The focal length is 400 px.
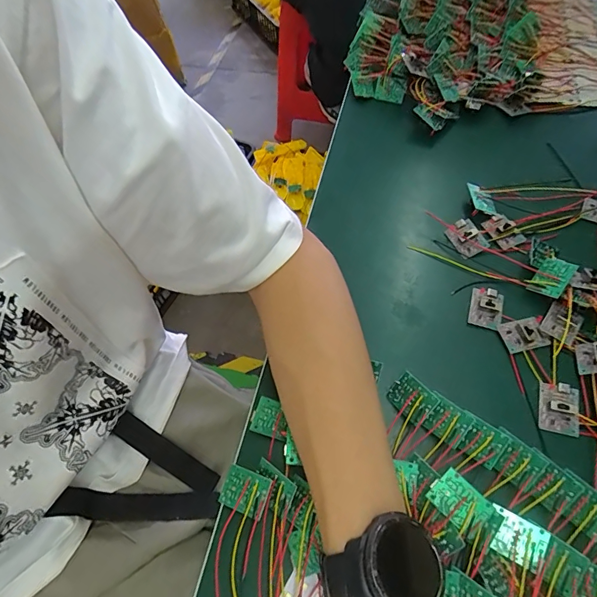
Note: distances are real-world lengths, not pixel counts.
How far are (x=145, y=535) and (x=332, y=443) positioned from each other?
259 millimetres

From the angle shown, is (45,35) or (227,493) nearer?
(45,35)

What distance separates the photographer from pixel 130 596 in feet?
1.17

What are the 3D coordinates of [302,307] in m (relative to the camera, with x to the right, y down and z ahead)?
(0.003, 0.006, 0.284)

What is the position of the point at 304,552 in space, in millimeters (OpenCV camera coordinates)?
(4, 163, 259)

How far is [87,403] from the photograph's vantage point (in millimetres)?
353

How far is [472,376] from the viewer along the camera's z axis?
12.80 inches

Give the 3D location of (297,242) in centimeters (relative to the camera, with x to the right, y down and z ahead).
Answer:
(-0.1, -4.1, 29.8)

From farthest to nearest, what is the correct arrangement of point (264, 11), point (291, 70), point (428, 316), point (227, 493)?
point (264, 11)
point (291, 70)
point (428, 316)
point (227, 493)

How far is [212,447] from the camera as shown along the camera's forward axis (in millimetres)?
439

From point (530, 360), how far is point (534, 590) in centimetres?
15.6

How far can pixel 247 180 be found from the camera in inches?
10.79

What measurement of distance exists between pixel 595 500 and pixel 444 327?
0.494 feet

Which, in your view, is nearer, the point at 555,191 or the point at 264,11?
the point at 555,191

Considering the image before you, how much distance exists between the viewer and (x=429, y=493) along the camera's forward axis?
0.864 feet

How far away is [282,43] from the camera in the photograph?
1369mm

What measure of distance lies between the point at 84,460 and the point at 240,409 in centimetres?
16.7

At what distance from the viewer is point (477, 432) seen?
28.9 centimetres

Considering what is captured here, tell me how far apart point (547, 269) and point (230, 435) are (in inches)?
14.01

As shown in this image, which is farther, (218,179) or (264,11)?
(264,11)

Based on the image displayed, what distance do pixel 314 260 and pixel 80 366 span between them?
0.696 ft

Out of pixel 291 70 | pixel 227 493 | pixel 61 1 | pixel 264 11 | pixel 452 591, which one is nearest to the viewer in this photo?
pixel 61 1

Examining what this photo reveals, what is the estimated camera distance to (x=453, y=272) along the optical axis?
0.37m
